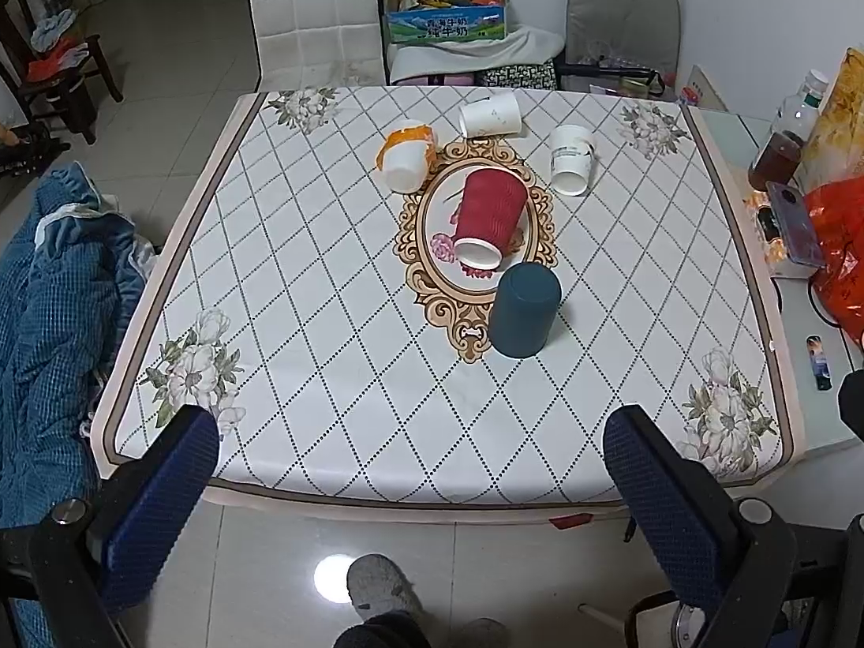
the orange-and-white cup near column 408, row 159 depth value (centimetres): 66.5
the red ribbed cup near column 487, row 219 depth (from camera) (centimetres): 58.9
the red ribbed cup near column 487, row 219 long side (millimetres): 143
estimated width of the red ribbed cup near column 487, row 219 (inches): 3.0
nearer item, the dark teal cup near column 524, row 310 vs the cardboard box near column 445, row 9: dark teal cup
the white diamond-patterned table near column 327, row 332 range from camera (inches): 22.8
